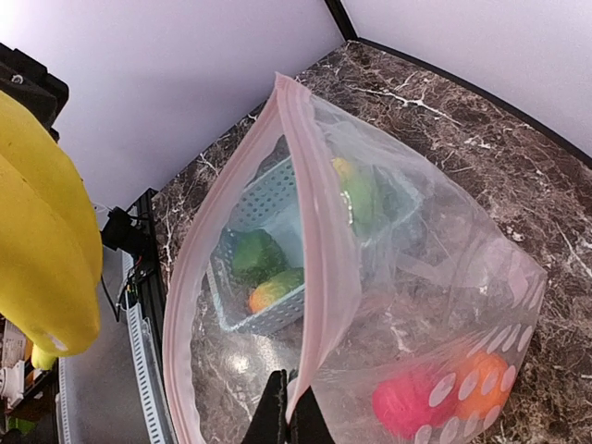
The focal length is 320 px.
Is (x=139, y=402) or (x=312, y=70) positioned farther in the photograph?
(x=312, y=70)

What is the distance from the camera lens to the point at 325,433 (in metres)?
0.06

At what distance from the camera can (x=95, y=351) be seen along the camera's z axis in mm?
628

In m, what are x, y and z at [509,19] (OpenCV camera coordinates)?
(0.317, -0.290, 0.311)

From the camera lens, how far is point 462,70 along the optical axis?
0.49 metres

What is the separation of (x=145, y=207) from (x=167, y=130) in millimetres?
219

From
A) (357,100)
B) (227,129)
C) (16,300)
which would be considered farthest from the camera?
(227,129)

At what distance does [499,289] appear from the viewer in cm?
27.3

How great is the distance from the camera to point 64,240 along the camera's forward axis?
0.255 ft

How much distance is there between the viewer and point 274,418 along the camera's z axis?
0.217ft

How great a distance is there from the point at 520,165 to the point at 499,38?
0.20 metres

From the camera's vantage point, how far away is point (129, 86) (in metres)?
0.66

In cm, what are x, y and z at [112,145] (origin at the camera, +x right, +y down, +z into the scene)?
(-46.6, -20.5, 74.0)

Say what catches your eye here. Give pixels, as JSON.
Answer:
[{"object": "bananas", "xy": [46, 240]}, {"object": "orange", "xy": [486, 393]}, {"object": "pink-red ball", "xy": [416, 402]}]

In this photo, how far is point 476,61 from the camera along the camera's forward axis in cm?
44.0

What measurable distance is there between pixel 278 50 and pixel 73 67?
523mm

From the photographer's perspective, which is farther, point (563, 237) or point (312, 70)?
point (312, 70)

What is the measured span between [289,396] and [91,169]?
2.930ft
